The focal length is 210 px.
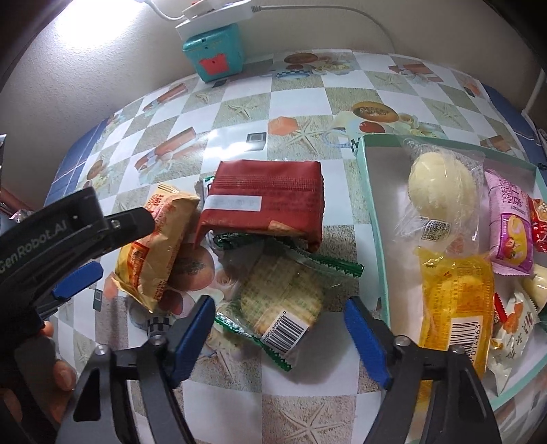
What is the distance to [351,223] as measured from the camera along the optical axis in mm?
147

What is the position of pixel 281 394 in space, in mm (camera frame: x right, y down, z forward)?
(5, 116, 107)

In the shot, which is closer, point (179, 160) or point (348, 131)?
point (348, 131)

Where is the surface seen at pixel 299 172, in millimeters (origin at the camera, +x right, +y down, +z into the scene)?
(14, -26, 109)

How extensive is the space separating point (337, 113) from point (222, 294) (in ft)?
0.669

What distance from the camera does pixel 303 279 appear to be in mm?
117

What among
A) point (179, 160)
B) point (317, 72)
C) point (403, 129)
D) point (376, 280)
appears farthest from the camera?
point (317, 72)

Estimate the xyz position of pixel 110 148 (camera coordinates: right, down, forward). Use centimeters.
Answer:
(-28.7, -13.9, 27.6)

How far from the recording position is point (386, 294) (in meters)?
0.097

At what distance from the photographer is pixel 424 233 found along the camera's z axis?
4.04 inches

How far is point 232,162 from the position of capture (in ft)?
0.384

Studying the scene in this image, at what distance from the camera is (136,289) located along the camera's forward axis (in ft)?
0.407

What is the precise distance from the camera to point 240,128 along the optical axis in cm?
20.9

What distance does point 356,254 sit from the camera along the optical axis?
5.41 inches

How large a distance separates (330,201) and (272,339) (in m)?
0.106

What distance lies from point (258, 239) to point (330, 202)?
6.0cm

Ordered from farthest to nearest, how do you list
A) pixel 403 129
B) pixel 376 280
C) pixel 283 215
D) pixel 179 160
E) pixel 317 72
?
pixel 317 72, pixel 179 160, pixel 403 129, pixel 376 280, pixel 283 215

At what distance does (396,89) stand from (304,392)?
1.113 ft

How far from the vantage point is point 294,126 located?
0.641 feet

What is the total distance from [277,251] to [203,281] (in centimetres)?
6.7

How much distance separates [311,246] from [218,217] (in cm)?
5.3

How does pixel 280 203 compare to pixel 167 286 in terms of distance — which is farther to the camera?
pixel 167 286

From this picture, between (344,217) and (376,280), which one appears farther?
(344,217)
